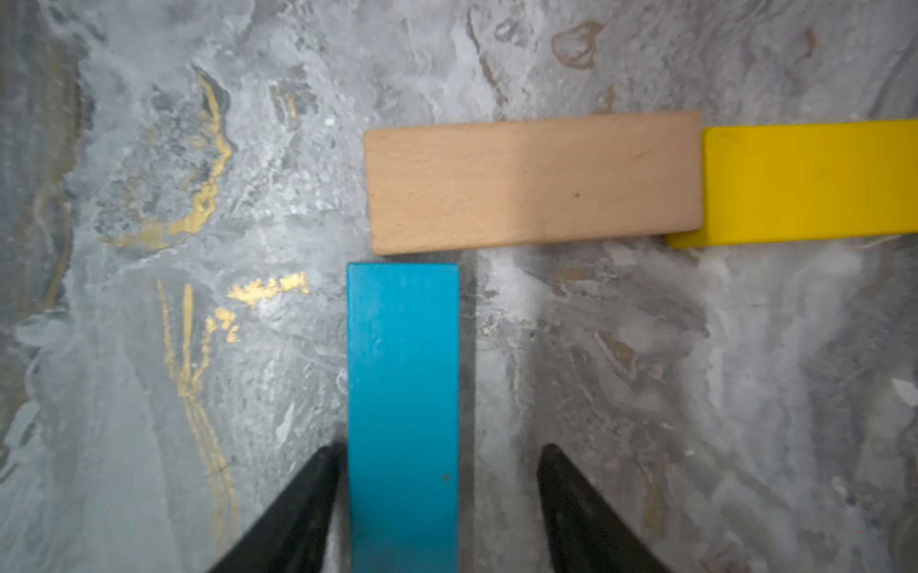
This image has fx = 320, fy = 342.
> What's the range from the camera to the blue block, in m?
0.081
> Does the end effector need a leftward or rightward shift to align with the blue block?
left
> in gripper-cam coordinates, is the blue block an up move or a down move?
up
